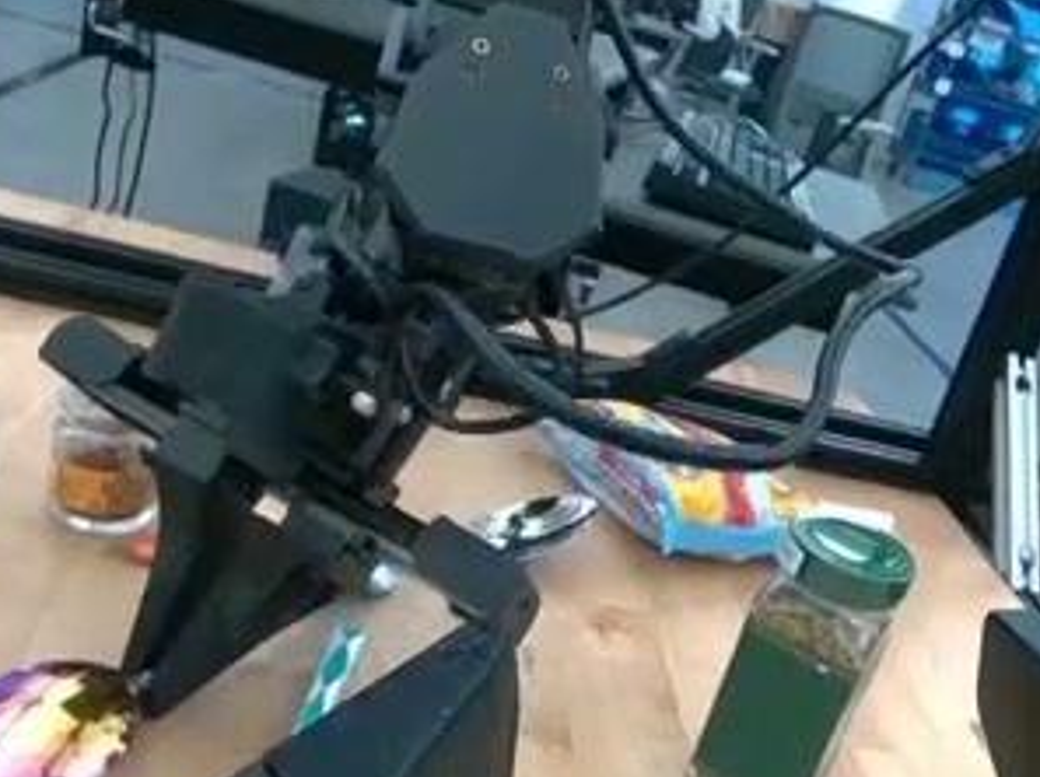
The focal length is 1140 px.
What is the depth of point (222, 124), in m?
3.836
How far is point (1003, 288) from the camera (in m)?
0.698
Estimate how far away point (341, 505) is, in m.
0.348
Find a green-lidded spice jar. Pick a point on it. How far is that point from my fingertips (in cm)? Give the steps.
Where the fingertips would meet: pixel (741, 651), depth ~ 11.0 cm
Green-lidded spice jar: pixel (789, 670), depth ~ 37.5 cm
Ahead = object depth - fingertip depth = 37.5 - 11.0 = 26.5 cm
Right of the fingertips ~ 4.1 cm
Down from the fingertips ~ 5.3 cm
Total distance = sqrt(ahead**2 + right**2 + down**2) = sqrt(26.5**2 + 4.1**2 + 5.3**2) = 27.3 cm
